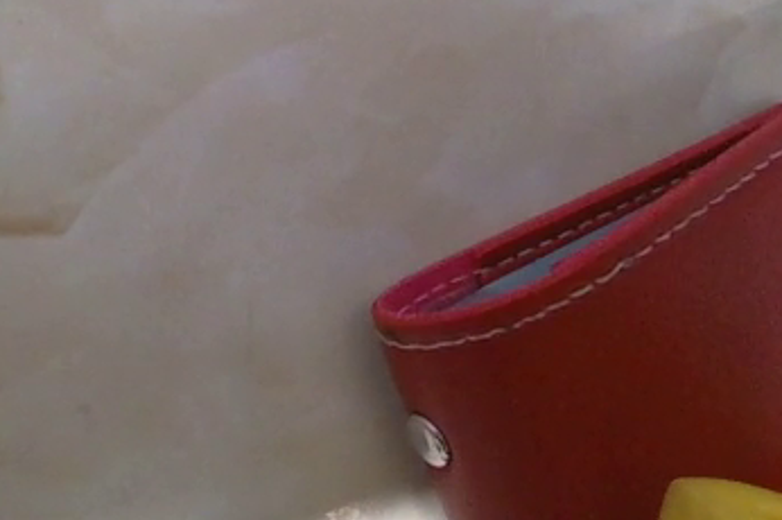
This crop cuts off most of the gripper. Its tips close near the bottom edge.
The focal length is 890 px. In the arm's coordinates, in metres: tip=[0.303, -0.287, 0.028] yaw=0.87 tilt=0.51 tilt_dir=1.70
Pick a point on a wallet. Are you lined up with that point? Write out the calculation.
Wallet: at (731, 315)
Going straight down, the gripper lands at: (252, 469)
Offset right in the picture ≈ 0.054 m
Offset up in the picture ≈ 0.020 m
Picture right, in the arm's axes = (cos(yaw), sin(yaw)) = (cos(0.87), sin(0.87)) = (0.645, 0.764)
Picture up, in the arm's axes = (-sin(yaw), cos(yaw)) = (-0.764, 0.645)
Move = offset right * picture right + offset up * picture up = 0.054 * (0.645, 0.764) + 0.020 * (-0.764, 0.645) = (0.020, 0.054) m
Target = tip + move = (0.303, -0.287) + (0.020, 0.054) = (0.323, -0.233) m
Distance to move = sqrt(0.020^2 + 0.054^2) = 0.058 m
Lined up (within 0.02 m)? 0.058 >= 0.02, so no
